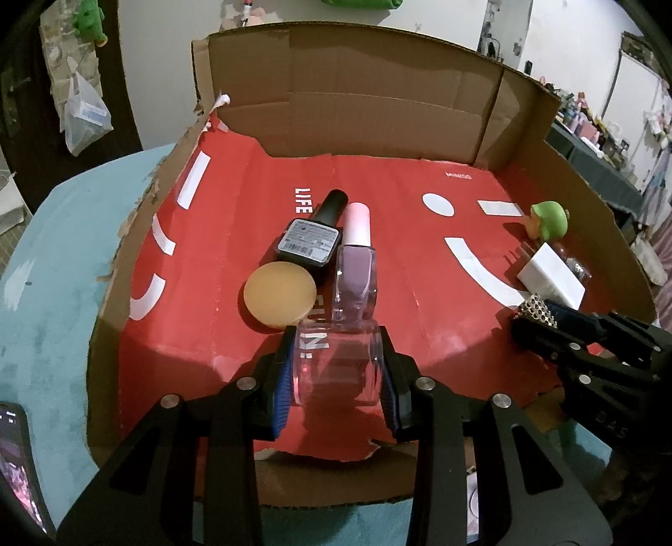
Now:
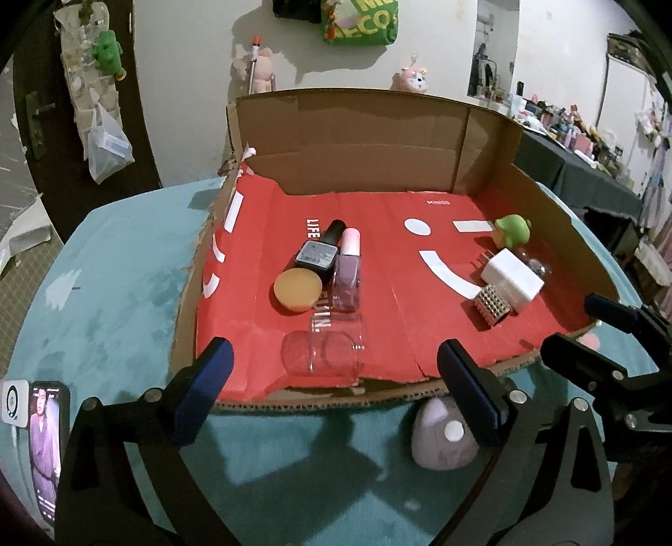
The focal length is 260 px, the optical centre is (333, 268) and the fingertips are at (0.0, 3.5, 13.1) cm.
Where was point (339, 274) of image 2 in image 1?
[343, 276]
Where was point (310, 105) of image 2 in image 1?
[305, 42]
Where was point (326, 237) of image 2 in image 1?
[322, 214]
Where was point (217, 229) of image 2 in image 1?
[162, 207]
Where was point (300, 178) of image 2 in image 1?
[289, 135]
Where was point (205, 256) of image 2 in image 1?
[137, 250]
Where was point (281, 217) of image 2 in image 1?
[260, 186]
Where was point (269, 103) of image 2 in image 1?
[251, 39]
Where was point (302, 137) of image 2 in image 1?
[293, 84]
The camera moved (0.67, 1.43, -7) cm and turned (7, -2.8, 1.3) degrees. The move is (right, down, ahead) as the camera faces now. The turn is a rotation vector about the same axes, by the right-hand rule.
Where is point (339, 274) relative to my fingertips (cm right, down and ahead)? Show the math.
Same point in image 1: (343, 276)
Lens distortion: small
Without the rotation = (343, 276) rotated by (-7, 2.8, -1.3) degrees = (357, 308)
Disparity in y = 308 - 274 = 34 px
Pixels from centre = 308 - 268 = 40 px
Depth = (focal length * move down - pixels from centre * move ahead) / disparity = (260 * 1.43 - 40 * (-7)) / 34 = (371.8 - (-280)) / 34 = 651.8 / 34 = 19.2 cm
Right of the camera = (x - centre x) * depth / focal length = (339 - 333) * 19.2 / 260 = 0.4 cm
Down from the camera = (y - centre y) * depth / focal length = (274 - 268) * 19.2 / 260 = 0.4 cm
From the fingertips = (right, down, depth) - fingertips = (0.4, 0.4, 19.2) - (0.0, 3.5, 13.1) = (0.4, -3.1, 6.1) cm
Between the fingers? no
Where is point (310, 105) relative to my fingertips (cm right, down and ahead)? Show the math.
Same point in image 1: (305, 42)
Lens distortion: too large to triangulate
Estimated depth ~ 24.4 cm
Right of the camera ~ -2.6 cm
Down from the camera ~ -17.9 cm
From the fingertips = (right, down, depth) - fingertips = (-2.6, -17.9, 24.4) - (0.0, 3.5, 13.1) = (-2.6, -21.4, 11.3) cm
Between the fingers? no
